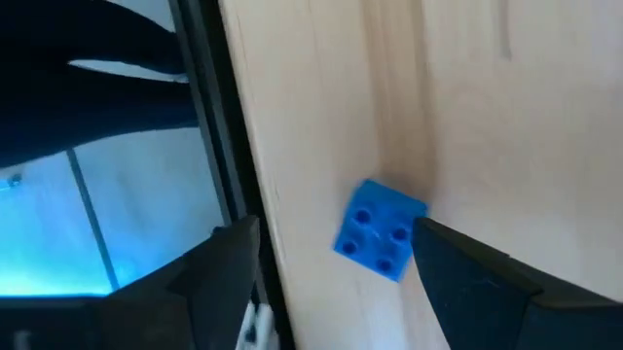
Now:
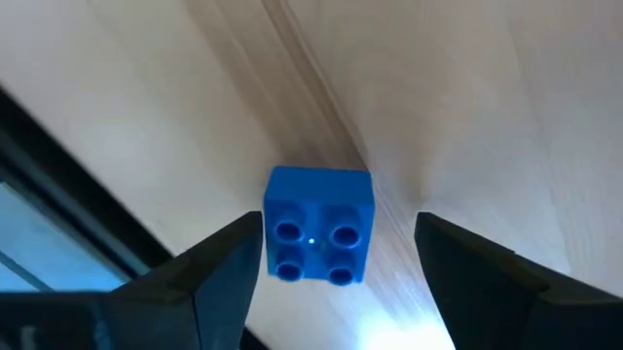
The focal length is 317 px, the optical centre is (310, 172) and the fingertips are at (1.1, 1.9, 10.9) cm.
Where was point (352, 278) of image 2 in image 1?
[392, 270]
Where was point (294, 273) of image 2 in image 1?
[351, 250]
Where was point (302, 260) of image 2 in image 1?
[361, 243]
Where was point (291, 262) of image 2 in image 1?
[353, 241]
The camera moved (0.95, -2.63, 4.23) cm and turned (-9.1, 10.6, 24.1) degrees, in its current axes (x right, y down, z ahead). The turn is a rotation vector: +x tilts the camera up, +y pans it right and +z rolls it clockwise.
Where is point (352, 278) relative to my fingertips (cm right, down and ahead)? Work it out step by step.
Match in image 1: (392, 270)
Lens distortion: small
Corrected for the turn = (392, 270) rotated by (9.1, -10.6, -24.1) degrees = (352, 189)
Disparity in y = 189 - 278 = -89 px
Pixels from centre = 189 - 172 = 17 px
Depth = (focal length * move down - pixels from centre * move ahead) / disparity = (317 * (-2.63) - 17 * 4.23) / (-89) = (-833.71 - 71.91) / (-89) = -905.62 / (-89) = 10.2 cm
Right of the camera = (x - centre x) * depth / focal length = (352 - 310) * 10.2 / 317 = 1.4 cm
Down from the camera = (y - centre y) * depth / focal length = (278 - 172) * 10.2 / 317 = 3.4 cm
Offset = (right, down, depth) - fingertips = (1.4, 3.4, 10.2) - (1.1, 1.9, 10.9) = (0.3, 1.5, -0.7) cm
Between the fingers? maybe
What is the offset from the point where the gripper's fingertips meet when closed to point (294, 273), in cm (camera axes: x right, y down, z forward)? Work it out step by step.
Match in image 1: (351, 250)
Lens distortion: small
Corrected for the turn = (351, 250) rotated by (9.1, -10.6, -24.1) degrees = (310, 188)
Disparity in y = 188 - 273 = -85 px
Pixels from centre = 188 - 172 = 16 px
Depth = (focal length * move down - pixels from centre * move ahead) / disparity = (317 * (-2.63) - 16 * 4.23) / (-85) = (-833.71 - 67.68) / (-85) = -901.39 / (-85) = 10.6 cm
Right of the camera = (x - centre x) * depth / focal length = (294 - 310) * 10.6 / 317 = -0.5 cm
Down from the camera = (y - centre y) * depth / focal length = (273 - 172) * 10.6 / 317 = 3.4 cm
Offset = (right, down, depth) - fingertips = (-0.5, 3.4, 10.6) - (1.1, 1.9, 10.9) = (-1.6, 1.5, -0.3) cm
Between the fingers? maybe
